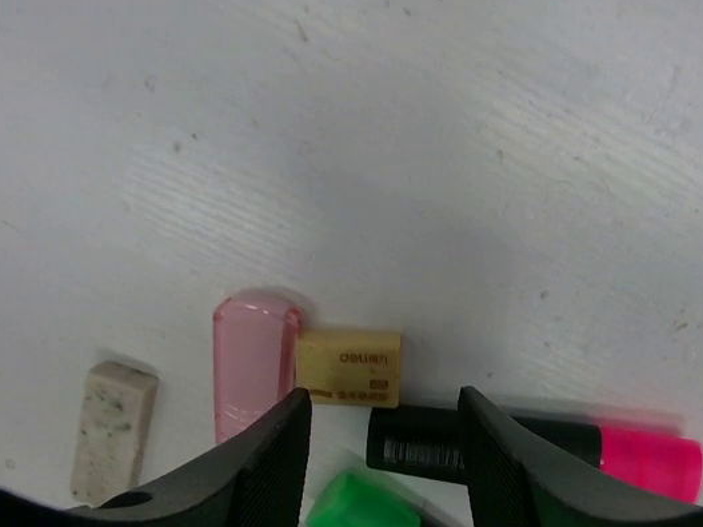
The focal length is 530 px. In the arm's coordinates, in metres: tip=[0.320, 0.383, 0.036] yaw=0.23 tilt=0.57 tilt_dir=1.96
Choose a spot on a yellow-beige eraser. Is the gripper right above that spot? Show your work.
Yellow-beige eraser: at (350, 367)
Where the gripper would land: (388, 370)
Offset right in the image ≈ -0.012 m
Offset up in the image ≈ 0.001 m
Image right, in the arm's axes = (cos(yaw), sin(yaw)) = (cos(0.23), sin(0.23)) = (0.974, 0.228)
Image up, in the arm's axes = (-sin(yaw), cos(yaw)) = (-0.228, 0.974)
Move = offset right × image right + offset up × image up = -0.012 × (0.974, 0.228) + 0.001 × (-0.228, 0.974) = (-0.012, -0.002) m
Goal = tip + move = (0.320, 0.383) + (-0.012, -0.002) = (0.308, 0.381) m
Distance to move = √((-0.012)² + (-0.002)²) = 0.012 m
Lined up (within 0.02 m)? 0.012 < 0.02, so yes
